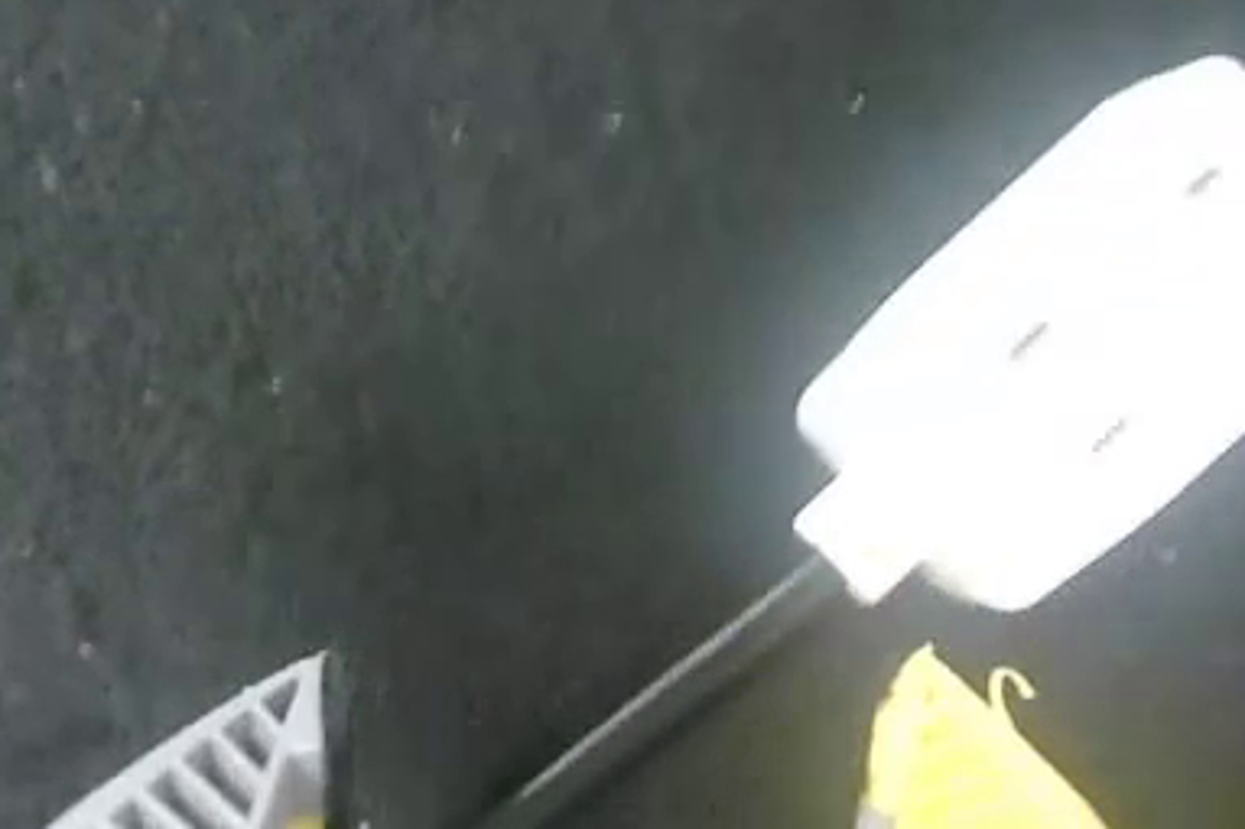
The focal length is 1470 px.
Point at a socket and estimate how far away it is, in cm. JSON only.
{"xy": [1106, 339], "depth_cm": 14.0}
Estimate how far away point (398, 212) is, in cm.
14.9
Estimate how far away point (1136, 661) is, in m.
0.157
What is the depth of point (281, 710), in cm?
11.7
